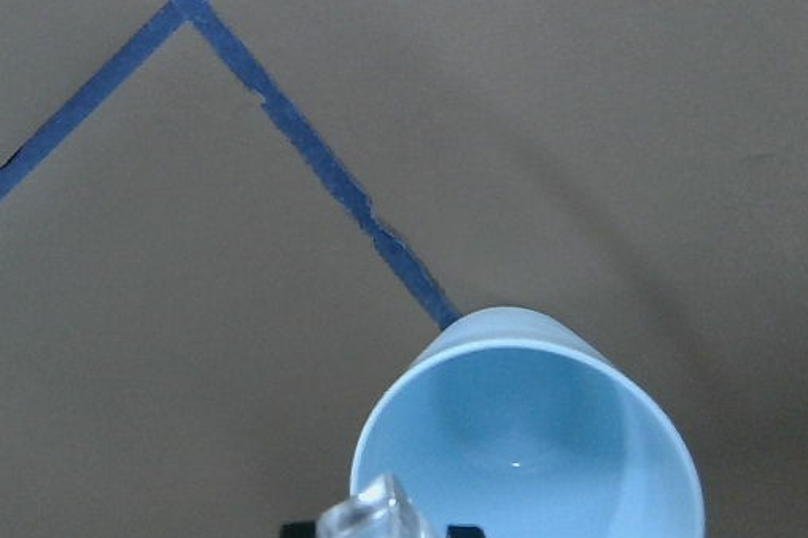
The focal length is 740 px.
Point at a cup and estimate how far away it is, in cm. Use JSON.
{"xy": [514, 435], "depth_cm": 23.7}
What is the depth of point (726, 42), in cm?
22.7
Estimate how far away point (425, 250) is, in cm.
25.1
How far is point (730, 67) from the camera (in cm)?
22.7
